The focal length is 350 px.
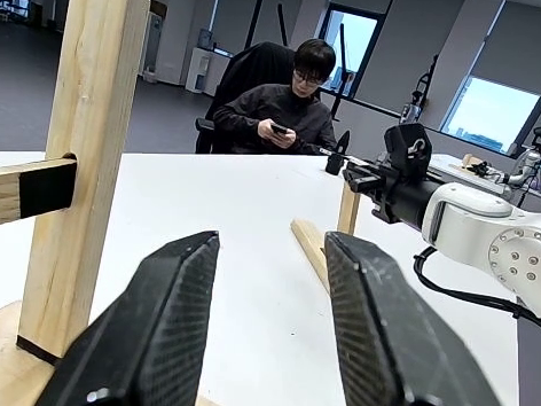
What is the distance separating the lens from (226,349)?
0.298 metres

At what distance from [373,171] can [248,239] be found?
20.5 centimetres

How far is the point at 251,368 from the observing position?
0.937ft

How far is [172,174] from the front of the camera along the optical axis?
2.055 feet

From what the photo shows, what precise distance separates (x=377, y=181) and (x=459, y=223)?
0.320ft

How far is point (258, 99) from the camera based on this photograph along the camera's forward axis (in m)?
1.701

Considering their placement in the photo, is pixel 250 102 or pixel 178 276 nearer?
pixel 178 276

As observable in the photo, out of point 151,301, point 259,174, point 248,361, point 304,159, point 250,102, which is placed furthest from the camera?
point 250,102

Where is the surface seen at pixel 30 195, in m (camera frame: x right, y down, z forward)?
(-0.119, -0.003, 0.176)

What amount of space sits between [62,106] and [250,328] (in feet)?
0.784

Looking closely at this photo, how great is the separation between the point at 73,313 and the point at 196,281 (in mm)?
169

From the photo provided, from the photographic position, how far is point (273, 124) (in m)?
1.501

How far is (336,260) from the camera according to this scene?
8.7cm

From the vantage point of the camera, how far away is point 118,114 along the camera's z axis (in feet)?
0.647

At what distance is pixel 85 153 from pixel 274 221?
16.28 inches

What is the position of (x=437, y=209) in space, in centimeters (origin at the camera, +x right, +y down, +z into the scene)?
(14.9, 0.6, 30.6)

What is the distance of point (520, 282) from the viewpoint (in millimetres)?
247

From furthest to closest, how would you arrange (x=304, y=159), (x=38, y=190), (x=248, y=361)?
(x=304, y=159)
(x=248, y=361)
(x=38, y=190)

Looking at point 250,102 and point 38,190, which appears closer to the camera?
point 38,190

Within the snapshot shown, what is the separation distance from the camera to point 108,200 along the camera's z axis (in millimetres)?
210

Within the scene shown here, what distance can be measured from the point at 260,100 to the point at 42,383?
1.618 metres

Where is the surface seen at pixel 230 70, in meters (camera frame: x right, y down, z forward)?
(-0.195, -0.656, 1.779)

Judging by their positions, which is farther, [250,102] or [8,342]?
[250,102]
